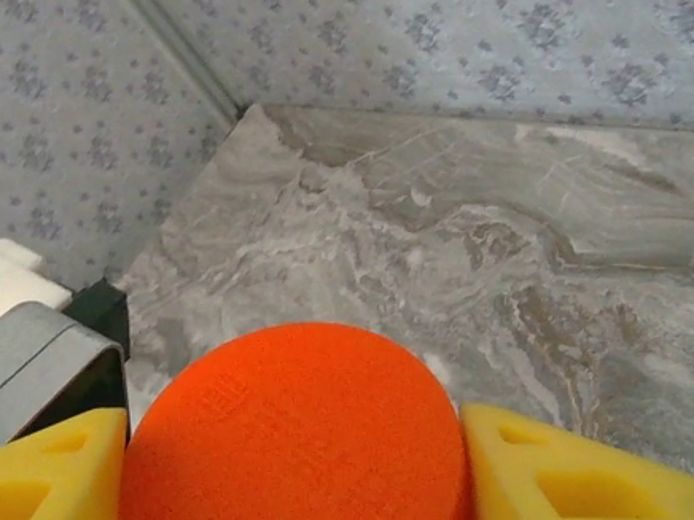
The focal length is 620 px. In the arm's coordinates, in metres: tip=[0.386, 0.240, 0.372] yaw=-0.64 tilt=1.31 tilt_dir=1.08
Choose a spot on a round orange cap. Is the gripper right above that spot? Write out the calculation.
Round orange cap: at (300, 463)
Going straight down, the gripper lands at: (292, 442)
Offset right in the image ~ 0.005 m
Offset up in the image ~ -0.006 m
Image right, in the arm's axes = (cos(yaw), sin(yaw)) = (cos(-0.64), sin(-0.64)) = (0.802, -0.597)
Image up, in the arm's axes = (-sin(yaw), cos(yaw)) = (0.597, 0.802)
Move = offset right * image right + offset up * image up = 0.005 * (0.802, -0.597) + (-0.006) * (0.597, 0.802) = (0.000, -0.008) m
New position = tip + move = (0.386, 0.240) + (0.000, -0.008) = (0.386, 0.232) m
Distance to move = sqrt(0.000**2 + (-0.008)**2) = 0.008 m
Lined up (within 0.02 m)? 0.008 < 0.02, so yes
